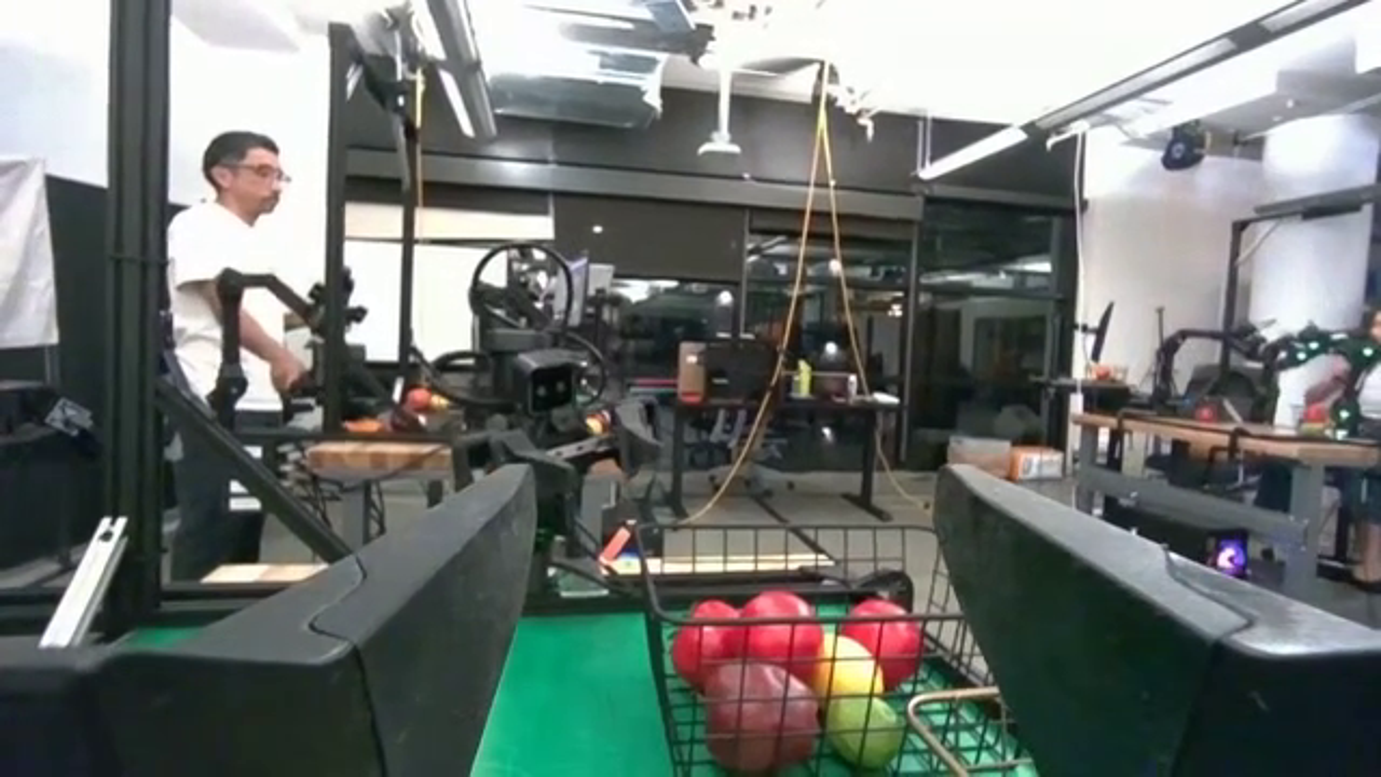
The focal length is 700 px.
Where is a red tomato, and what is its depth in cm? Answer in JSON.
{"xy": [784, 644], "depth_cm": 50.3}
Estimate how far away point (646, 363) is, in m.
3.70
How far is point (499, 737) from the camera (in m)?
0.49
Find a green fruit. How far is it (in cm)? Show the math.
Location: (866, 726)
Endpoints: (827, 733), (905, 733)
Size in pixels = 905 - 827 = 78 px
Real size ≈ 5.4 cm
Distance from the camera = focal length × real size / size in pixels = 700 × 5.4 / 78 = 48.5 cm
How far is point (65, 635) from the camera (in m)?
0.57
